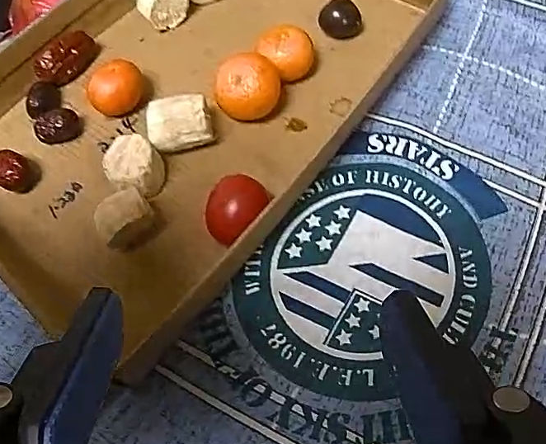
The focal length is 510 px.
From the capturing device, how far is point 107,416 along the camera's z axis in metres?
0.196

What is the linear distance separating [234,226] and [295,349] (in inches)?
2.30

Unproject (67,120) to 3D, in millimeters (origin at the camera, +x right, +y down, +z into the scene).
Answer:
(-116, -55, 264)

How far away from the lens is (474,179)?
9.57 inches

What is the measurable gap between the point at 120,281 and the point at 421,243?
0.141 meters

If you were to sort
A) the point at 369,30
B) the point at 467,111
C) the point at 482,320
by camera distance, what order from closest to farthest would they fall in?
the point at 482,320 < the point at 467,111 < the point at 369,30

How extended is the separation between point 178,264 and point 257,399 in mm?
72

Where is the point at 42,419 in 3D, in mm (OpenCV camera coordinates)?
(-36, 33, 71)

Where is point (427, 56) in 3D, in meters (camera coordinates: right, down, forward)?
(0.095, -0.099, 0.286)

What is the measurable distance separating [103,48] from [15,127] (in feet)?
0.267

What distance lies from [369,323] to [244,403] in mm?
62

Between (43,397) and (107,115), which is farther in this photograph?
(107,115)

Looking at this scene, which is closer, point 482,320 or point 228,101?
point 482,320

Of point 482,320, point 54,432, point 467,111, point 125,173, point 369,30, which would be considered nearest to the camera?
point 54,432

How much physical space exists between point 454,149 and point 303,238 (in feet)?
0.311

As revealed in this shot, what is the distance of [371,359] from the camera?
20.4cm

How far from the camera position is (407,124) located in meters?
0.263

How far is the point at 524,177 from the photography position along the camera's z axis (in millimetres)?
241

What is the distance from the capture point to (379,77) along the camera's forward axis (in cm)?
23.8

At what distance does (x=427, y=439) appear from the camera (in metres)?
0.084

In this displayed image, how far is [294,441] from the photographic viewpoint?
0.190 m

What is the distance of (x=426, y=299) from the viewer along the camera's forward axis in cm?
21.5
